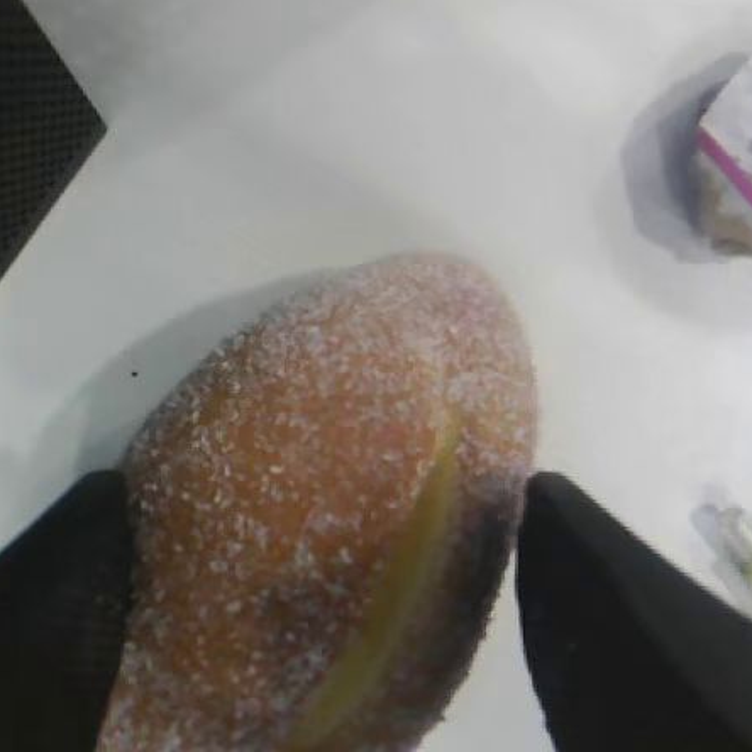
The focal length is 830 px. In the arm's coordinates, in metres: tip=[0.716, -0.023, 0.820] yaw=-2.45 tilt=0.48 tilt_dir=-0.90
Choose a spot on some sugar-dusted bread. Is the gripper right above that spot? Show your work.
Sugar-dusted bread: at (326, 480)
Spot straight below the gripper: (325, 537)
Error right in the picture: about 0.000 m
Error up in the picture: about 0.009 m
Picture right, in the arm's axes = (cos(yaw), sin(yaw)) = (cos(-2.45), sin(-2.45)) = (-0.770, -0.638)
Picture up, in the arm's axes = (-sin(yaw), cos(yaw)) = (0.638, -0.770)
Move = error right * picture right + error up * picture up = 0.000 * (-0.770, -0.638) + 0.009 * (0.638, -0.770) = (0.006, -0.007) m
New position = tip + move = (0.716, -0.023) + (0.006, -0.007) = (0.722, -0.030) m
Distance to move = sqrt(0.006^2 + (-0.007)^2) = 0.009 m
Lined up (within 0.02 m)? 0.009 < 0.02, so yes
